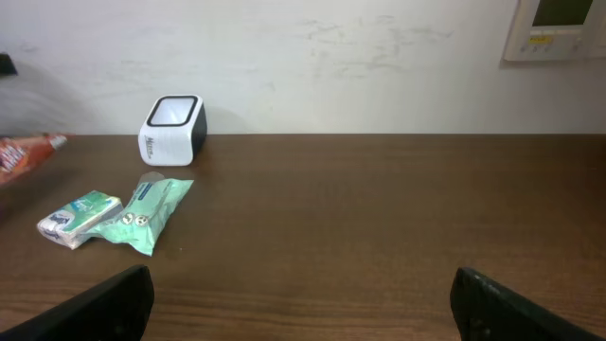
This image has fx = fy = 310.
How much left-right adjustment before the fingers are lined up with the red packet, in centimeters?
33.0 centimeters to the left.

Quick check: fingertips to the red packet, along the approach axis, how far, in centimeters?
26.5 centimeters.

